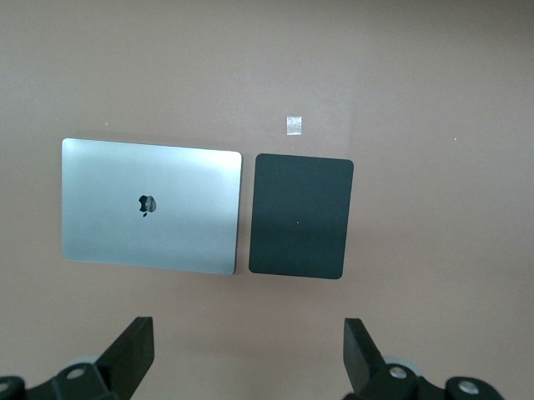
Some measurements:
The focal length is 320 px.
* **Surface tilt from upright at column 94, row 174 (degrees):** 89
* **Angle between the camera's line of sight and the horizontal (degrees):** 83
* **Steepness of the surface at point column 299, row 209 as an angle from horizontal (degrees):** 0
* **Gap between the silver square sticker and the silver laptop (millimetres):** 86
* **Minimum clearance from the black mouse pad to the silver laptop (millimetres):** 24
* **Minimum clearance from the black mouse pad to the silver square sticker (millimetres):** 35
